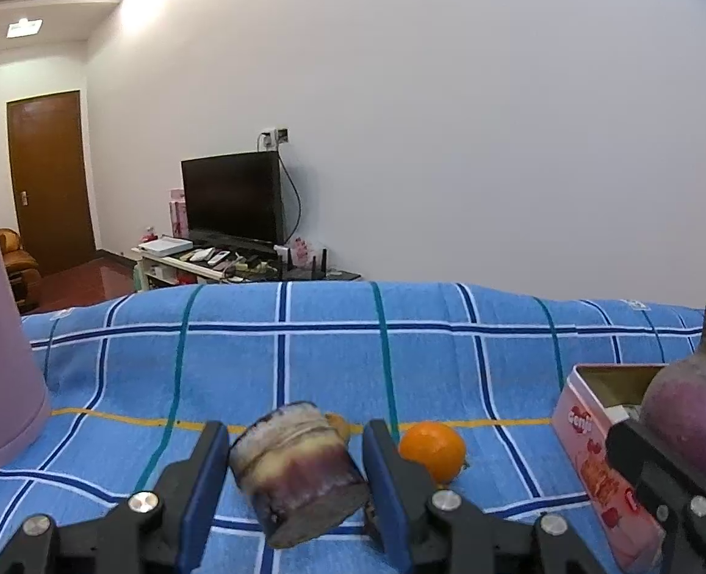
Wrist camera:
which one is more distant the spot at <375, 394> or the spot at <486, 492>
the spot at <375, 394>
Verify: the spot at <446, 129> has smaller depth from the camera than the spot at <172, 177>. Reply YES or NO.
YES
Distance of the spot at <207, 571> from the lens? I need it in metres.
0.126 meters
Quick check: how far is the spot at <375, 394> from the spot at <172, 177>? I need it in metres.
2.551 meters
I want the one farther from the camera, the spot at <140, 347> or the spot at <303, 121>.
the spot at <303, 121>
